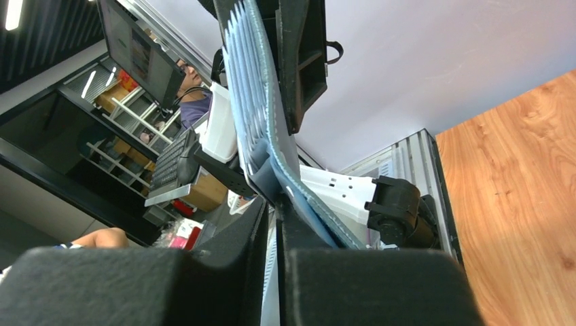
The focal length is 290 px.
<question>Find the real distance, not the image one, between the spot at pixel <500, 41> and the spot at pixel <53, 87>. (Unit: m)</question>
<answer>4.80</answer>
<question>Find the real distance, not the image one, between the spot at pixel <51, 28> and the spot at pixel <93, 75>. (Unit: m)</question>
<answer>0.79</answer>
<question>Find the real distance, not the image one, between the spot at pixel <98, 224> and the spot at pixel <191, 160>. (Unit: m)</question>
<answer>3.93</answer>
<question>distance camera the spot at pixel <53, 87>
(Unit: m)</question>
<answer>3.80</answer>
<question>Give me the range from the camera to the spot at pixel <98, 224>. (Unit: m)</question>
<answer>3.74</answer>
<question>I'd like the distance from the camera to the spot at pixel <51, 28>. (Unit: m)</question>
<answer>3.41</answer>
